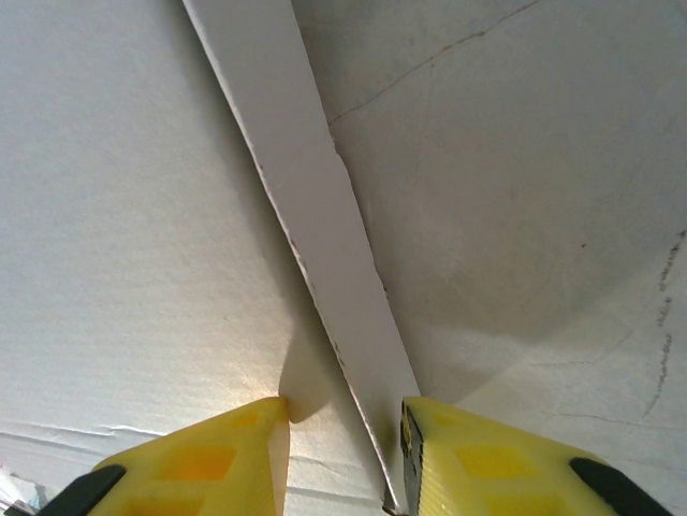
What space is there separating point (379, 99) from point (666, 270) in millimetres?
62

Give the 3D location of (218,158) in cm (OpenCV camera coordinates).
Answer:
(-2.2, -1.8, 7.5)

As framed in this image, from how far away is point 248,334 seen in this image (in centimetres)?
9.8

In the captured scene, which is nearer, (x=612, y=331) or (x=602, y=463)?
(x=602, y=463)

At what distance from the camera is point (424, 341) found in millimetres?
109

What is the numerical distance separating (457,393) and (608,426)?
0.114 feet

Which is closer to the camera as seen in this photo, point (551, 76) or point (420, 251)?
point (551, 76)

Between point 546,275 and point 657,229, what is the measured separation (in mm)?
20

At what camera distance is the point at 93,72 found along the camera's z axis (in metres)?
0.078

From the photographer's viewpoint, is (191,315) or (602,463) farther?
(191,315)

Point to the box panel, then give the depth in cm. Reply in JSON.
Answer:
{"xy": [129, 215], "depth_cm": 9.6}

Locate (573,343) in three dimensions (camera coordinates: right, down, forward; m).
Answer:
(0.051, 0.018, 0.091)

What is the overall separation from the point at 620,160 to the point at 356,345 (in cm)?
6.1

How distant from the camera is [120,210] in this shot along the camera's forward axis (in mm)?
96

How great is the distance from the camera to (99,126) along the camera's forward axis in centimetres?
8.5

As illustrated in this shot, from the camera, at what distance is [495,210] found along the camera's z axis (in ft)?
0.274

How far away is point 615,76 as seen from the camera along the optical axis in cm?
6.5

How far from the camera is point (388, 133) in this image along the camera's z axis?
85 millimetres
